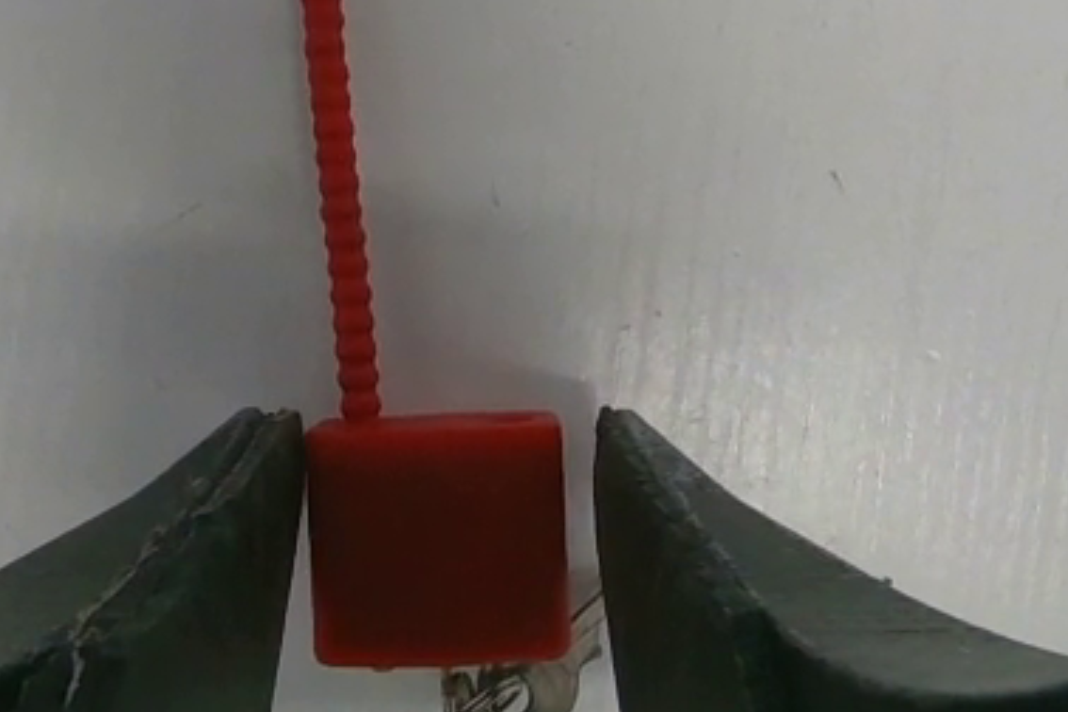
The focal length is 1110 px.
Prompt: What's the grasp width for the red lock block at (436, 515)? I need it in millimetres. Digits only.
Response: 32

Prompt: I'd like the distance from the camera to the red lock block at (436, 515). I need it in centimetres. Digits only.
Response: 14.2

